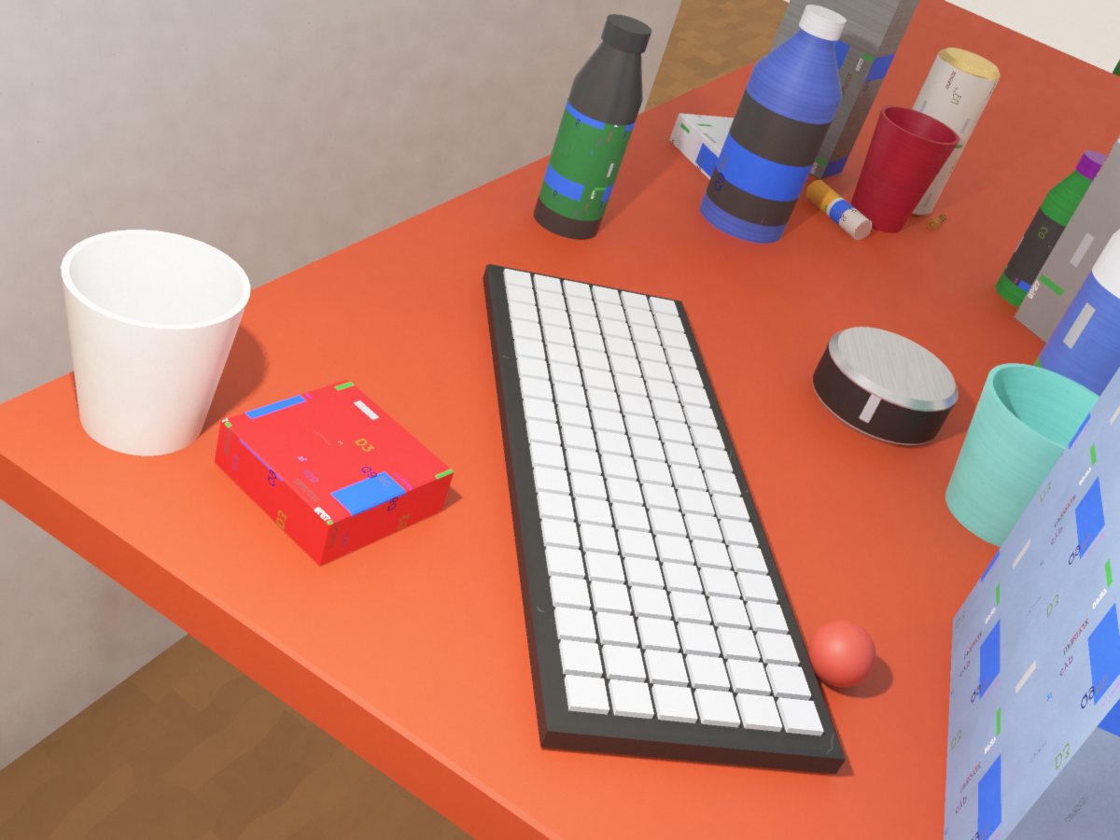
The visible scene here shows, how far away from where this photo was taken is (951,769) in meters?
0.54

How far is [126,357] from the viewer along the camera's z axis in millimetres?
518

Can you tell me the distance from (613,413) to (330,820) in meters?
0.98

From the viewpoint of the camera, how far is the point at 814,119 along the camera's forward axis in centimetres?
87.8

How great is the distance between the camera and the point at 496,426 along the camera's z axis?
655mm

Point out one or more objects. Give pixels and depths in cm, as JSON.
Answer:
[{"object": "can", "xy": [885, 386], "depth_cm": 73.6}, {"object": "battery", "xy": [838, 210], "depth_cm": 99.8}]

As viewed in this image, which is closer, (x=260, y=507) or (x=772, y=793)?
(x=772, y=793)

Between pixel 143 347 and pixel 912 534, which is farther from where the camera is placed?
pixel 912 534

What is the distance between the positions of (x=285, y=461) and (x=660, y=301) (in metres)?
0.31

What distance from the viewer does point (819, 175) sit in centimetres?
107.5

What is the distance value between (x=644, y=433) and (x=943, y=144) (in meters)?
0.46

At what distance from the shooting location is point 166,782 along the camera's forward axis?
1446 mm

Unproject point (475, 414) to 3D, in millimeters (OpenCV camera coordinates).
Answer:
(-45, -3, 657)

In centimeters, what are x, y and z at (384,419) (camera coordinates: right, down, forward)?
(-8.3, 0.0, 58.9)

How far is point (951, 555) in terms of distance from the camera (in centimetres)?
67.8

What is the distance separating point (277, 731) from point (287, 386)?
1025mm

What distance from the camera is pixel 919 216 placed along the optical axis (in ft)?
3.51

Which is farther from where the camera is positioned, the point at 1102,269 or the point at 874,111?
the point at 874,111
